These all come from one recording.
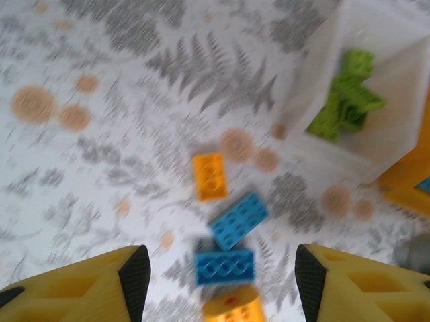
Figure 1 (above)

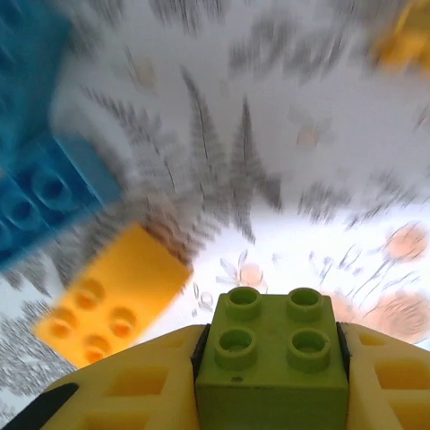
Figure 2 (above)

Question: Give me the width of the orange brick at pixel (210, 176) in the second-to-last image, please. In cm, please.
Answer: 3.2 cm.

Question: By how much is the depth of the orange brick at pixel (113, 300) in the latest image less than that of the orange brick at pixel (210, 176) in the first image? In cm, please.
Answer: 14.8 cm.

